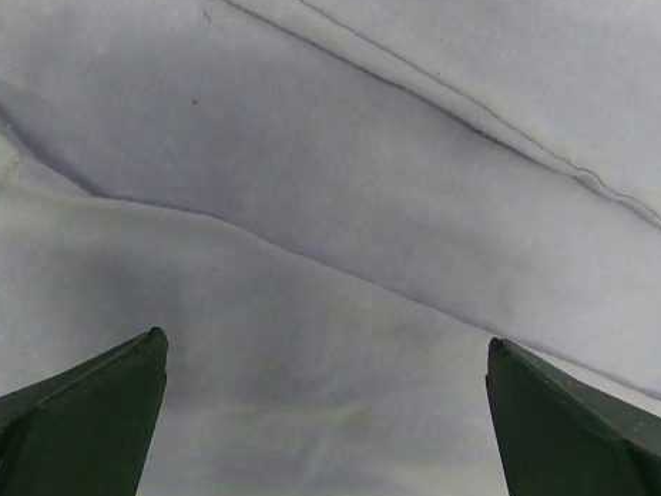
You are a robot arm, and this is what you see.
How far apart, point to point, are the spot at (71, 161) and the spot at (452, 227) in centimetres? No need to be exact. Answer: 12
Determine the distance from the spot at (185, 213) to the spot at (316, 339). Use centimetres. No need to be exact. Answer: 6
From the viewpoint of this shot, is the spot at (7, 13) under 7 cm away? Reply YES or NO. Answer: NO
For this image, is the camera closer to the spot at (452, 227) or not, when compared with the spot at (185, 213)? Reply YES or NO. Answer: NO
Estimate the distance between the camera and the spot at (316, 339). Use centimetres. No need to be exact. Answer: 19
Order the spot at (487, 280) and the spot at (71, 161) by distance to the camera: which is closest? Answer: spot at (71, 161)
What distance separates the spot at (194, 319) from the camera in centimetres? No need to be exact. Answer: 18
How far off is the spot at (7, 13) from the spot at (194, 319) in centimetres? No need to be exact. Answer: 9
